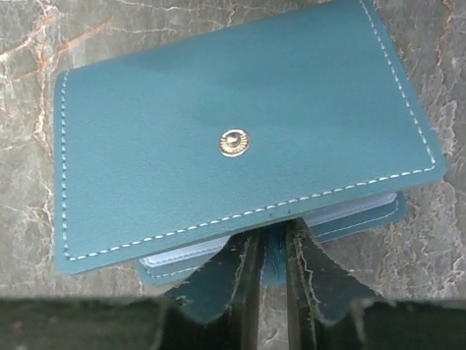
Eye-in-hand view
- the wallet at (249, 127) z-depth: 0.119 m.
